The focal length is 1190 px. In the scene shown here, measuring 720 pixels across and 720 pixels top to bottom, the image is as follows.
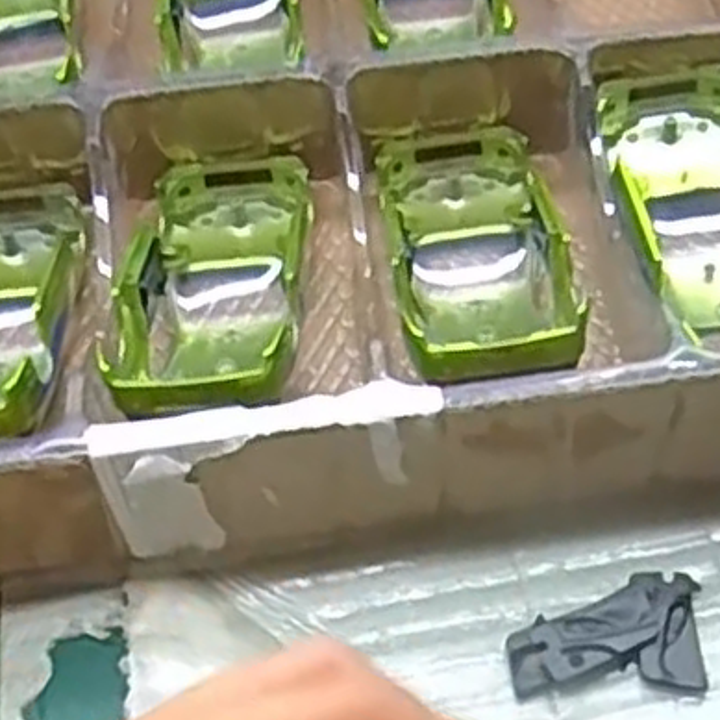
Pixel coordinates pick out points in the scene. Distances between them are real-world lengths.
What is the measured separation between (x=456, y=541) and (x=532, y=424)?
0.152 ft

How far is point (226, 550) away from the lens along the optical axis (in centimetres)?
33.1

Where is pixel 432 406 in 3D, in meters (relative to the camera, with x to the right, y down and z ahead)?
(0.018, 0.012, 0.304)

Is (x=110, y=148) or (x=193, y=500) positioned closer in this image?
(x=193, y=500)

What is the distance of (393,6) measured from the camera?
19.80 inches

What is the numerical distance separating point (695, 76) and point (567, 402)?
0.163 meters

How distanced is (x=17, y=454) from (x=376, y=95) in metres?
0.179

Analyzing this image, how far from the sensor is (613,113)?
413 mm

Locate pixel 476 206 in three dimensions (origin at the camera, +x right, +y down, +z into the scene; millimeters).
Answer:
(40, -53, 414)

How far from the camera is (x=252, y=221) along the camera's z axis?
420mm

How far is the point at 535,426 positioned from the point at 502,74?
0.150 m

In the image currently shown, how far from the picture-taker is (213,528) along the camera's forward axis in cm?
32.3

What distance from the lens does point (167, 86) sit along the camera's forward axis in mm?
404

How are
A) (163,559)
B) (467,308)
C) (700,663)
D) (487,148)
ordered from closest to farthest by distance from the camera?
(700,663) → (163,559) → (467,308) → (487,148)

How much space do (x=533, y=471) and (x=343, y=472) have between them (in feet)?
0.173

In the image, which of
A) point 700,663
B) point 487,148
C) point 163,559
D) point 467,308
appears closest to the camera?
point 700,663

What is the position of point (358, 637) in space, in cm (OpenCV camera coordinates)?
(-0.1, 7.5, 31.8)

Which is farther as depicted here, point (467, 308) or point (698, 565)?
point (467, 308)

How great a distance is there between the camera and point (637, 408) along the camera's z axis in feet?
1.015

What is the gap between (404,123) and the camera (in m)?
0.419

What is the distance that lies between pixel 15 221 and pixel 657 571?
251 millimetres

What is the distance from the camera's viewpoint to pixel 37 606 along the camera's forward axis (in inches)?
13.18

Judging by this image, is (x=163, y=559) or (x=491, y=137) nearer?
(x=163, y=559)
